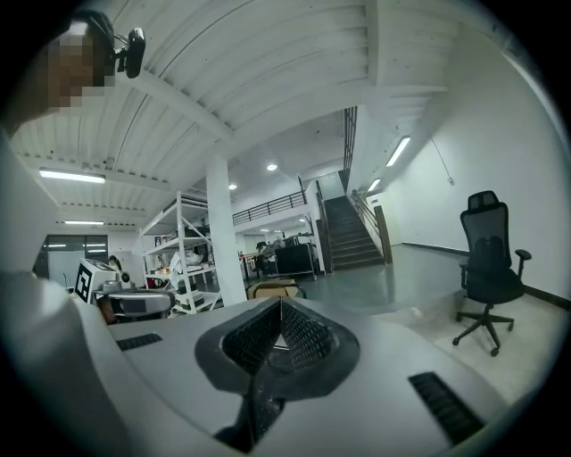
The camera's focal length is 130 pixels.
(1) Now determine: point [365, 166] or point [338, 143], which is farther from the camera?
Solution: Point [338, 143]
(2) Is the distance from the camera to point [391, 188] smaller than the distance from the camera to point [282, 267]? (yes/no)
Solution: No
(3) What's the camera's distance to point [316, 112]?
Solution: About 1.31 meters
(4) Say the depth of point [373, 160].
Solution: About 2.87 meters
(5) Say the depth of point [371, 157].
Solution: About 2.68 meters
